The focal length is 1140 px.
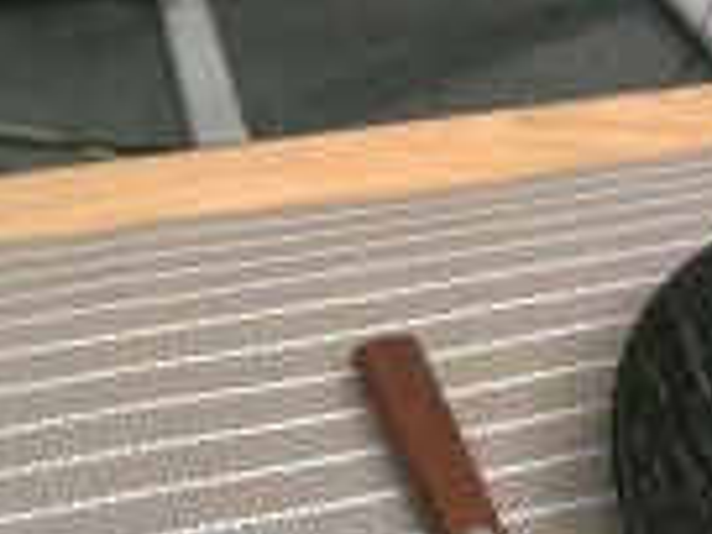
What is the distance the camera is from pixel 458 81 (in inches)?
62.74

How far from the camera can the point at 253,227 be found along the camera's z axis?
1.071 ft

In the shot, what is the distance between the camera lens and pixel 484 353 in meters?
0.28

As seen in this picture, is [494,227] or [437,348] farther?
[494,227]

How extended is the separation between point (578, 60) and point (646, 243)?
1.37 m

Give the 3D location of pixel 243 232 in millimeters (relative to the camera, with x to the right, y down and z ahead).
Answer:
(-32, -9, 324)

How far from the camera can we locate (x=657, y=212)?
33.9cm

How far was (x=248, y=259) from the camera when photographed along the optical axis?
311 mm

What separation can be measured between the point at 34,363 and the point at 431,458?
101 millimetres

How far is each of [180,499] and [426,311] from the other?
0.09 meters

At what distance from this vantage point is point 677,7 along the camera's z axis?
1.73 metres

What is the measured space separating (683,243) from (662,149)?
77 millimetres

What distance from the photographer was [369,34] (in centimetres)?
168.3

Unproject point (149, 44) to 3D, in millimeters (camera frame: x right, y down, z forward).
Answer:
(-300, -318, 1664)

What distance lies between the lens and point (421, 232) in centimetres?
32.7

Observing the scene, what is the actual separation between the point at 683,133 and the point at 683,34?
139.4cm

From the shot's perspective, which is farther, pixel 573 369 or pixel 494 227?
pixel 494 227

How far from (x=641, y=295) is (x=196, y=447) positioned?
0.13 metres

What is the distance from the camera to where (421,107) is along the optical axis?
153.5 centimetres

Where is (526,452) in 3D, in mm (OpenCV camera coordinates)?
(39, 43, 259)
